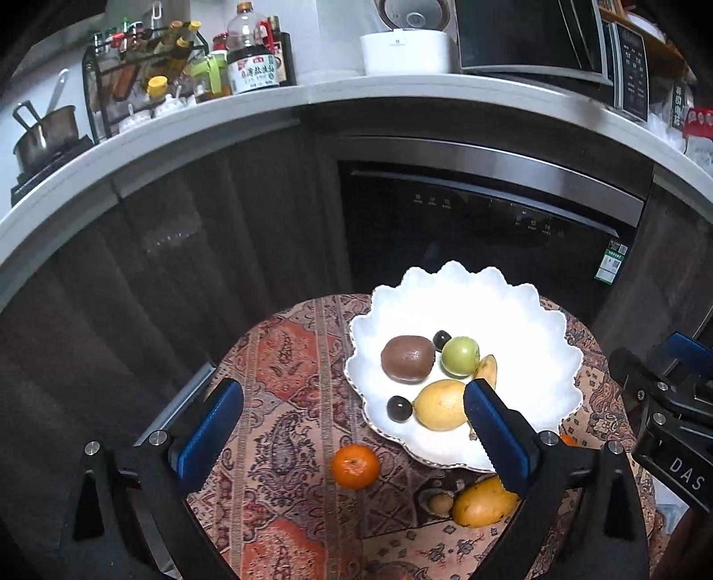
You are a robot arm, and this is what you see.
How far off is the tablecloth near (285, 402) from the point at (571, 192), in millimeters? About 526 mm.
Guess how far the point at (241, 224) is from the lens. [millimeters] About 419 mm.
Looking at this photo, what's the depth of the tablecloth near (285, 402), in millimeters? About 322 mm.
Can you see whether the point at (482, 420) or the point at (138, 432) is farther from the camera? The point at (138, 432).
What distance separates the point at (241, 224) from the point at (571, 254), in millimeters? About 577 mm.
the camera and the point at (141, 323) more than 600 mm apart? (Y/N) N.
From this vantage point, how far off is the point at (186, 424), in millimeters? About 72 mm.
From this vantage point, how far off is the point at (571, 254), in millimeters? About 370 mm.
